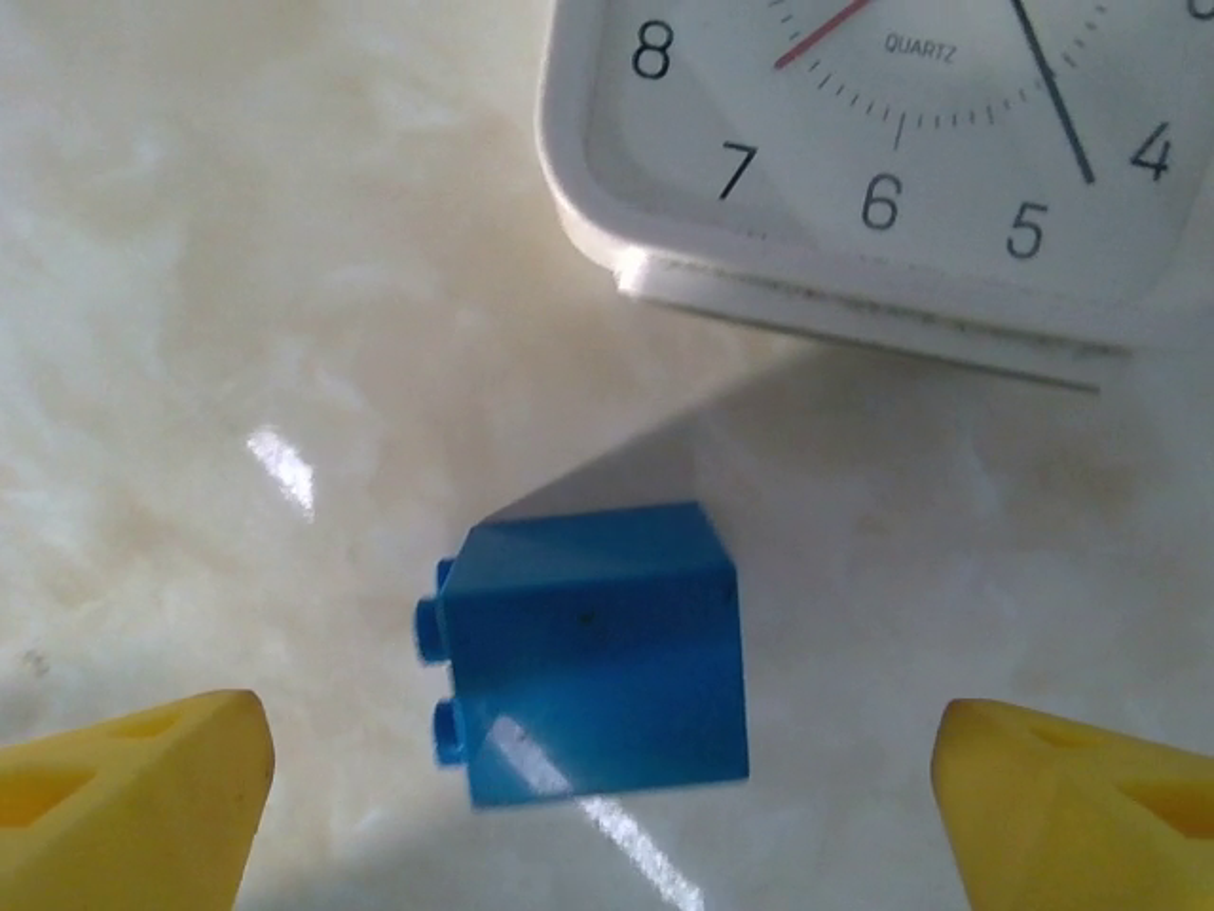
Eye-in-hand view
Input: Is the blue lego nearer the camera than the desk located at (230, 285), or is it the reverse? Use a full sentence.
Output: Depth-wise, of the blue lego and the desk, the nearer is the blue lego.
Input: Estimate the blue lego's real width, not how big it looks in the image. Use a full sentence.
Output: Side to side, the width of the blue lego is about 3.8 cm.
Input: What distance separates the white clock from the camera? Use a full sentence.
Output: The depth at the white clock is 8.8 cm.
